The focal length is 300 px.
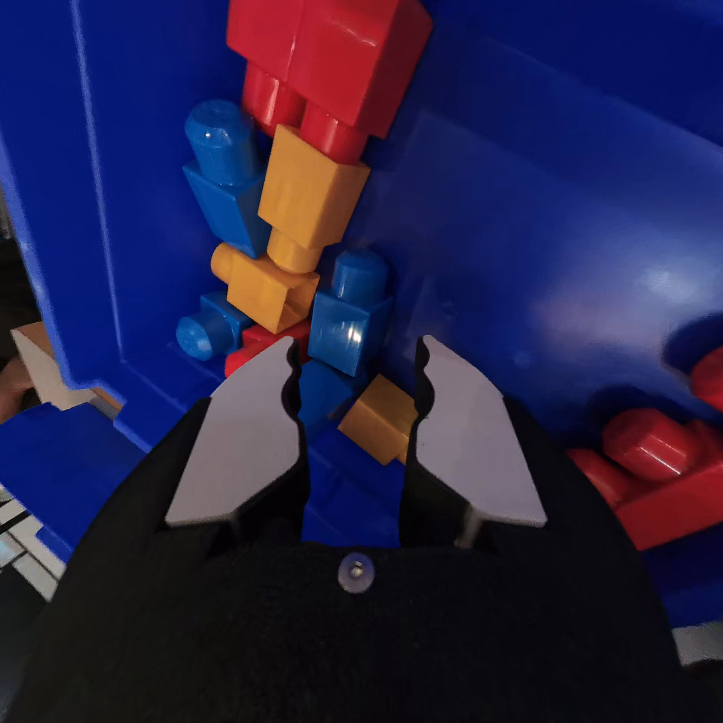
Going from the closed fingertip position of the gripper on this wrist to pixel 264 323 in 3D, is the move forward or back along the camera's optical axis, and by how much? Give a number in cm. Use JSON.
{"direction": "forward", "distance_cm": 3.0}

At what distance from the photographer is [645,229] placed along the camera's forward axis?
0.363 feet

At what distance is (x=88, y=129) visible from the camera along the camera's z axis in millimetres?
107

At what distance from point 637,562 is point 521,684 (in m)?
0.033

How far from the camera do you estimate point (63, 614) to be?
4.8cm

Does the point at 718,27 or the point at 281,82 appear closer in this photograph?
the point at 718,27

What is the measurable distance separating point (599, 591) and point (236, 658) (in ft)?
0.187

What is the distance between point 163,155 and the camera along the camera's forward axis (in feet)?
0.421

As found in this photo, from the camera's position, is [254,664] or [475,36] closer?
[254,664]

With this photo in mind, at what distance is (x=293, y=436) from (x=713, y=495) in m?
0.152

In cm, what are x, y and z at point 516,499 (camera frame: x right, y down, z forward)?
(3.2, 2.9, 6.4)

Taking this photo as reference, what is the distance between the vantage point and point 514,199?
4.88 inches

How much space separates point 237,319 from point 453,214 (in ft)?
0.415

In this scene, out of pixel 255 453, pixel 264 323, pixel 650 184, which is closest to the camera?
pixel 255 453

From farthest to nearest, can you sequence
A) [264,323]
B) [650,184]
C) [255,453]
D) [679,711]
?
[264,323], [650,184], [255,453], [679,711]

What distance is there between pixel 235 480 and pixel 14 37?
0.451ft

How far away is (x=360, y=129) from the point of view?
0.115 m

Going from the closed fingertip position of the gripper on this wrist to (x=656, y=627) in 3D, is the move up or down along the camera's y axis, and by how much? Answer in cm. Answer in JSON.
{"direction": "down", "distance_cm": 5.0}

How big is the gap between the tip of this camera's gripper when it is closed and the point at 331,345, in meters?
0.020

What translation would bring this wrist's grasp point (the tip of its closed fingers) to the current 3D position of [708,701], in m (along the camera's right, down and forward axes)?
(0.204, 0.208, 0.034)

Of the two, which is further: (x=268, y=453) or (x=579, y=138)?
(x=579, y=138)

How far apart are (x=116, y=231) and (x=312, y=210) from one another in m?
0.087

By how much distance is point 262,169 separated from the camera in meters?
0.139

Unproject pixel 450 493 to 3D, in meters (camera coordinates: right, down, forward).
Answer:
(0.019, 0.028, 0.065)

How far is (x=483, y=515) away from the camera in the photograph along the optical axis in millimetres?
61

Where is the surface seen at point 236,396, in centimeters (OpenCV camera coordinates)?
(-3.8, 1.1, 9.2)

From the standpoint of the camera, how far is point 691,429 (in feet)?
0.407
